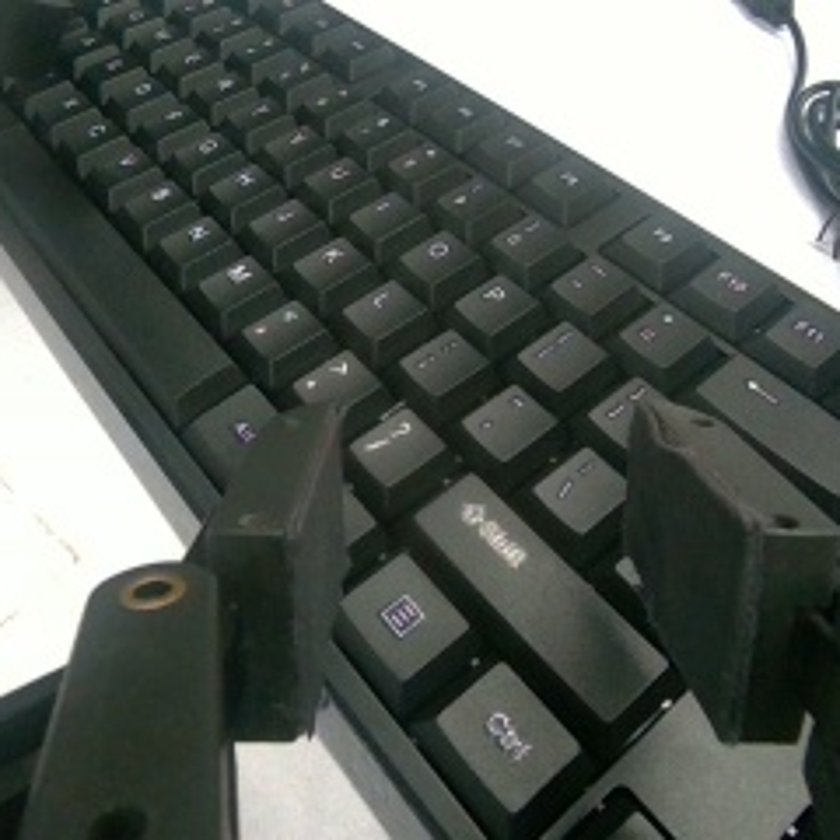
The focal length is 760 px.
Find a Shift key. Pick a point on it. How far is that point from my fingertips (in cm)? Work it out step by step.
Where the fingertips would meet: pixel (478, 463), depth: about 11.2 cm
Shift key: pixel (572, 645), depth: about 11.7 cm
Ahead = object depth - fingertip depth = 11.7 - 11.2 = 0.5 cm
Right of the fingertips: about 1.5 cm
Down from the fingertips: about 2.8 cm
Total distance = sqrt(ahead^2 + right^2 + down^2) = sqrt(0.5^2 + 1.5^2 + 2.8^2) = 3.2 cm
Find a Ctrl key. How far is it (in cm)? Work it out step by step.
Pixel: (505, 754)
Edge pixels: (460, 792), (553, 718)
Size in the image = sqrt((553 - 460)^2 + (792 - 718)^2) = 119 px
Physical size: about 1.7 cm
Depth = focal length * physical size / size in the image = 760 * 1.7 / 119 = 10.9 cm
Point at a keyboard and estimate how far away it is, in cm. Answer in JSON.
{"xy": [292, 225], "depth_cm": 17.7}
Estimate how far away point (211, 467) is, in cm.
14.2
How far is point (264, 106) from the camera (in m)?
0.207
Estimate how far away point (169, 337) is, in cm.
16.0
